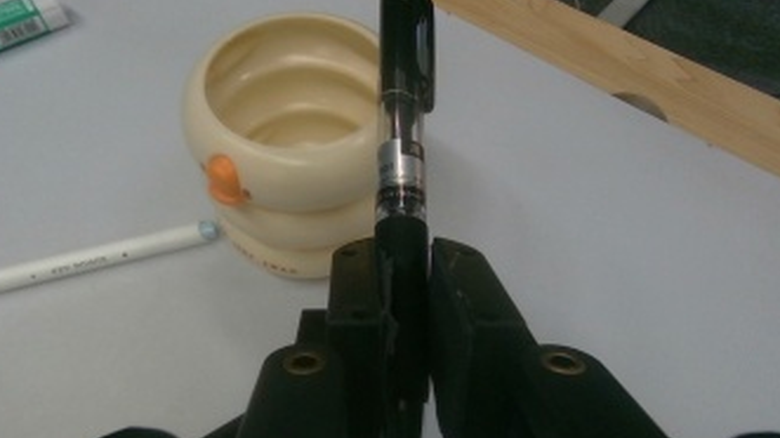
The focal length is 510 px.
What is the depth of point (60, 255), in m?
0.270
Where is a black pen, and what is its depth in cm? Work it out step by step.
Pixel: (399, 231)
Endpoints: (375, 233), (427, 234)
Apparent size = √((427 - 375)² + (234 - 233)²) = 52 px
True size ≈ 1.1 cm
Distance = focal length × true size / apparent size = 510 × 1.1 / 52 = 10.8 cm
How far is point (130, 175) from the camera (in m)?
0.309
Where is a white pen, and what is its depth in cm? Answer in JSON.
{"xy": [15, 276], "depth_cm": 26.4}
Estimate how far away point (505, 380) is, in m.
0.075
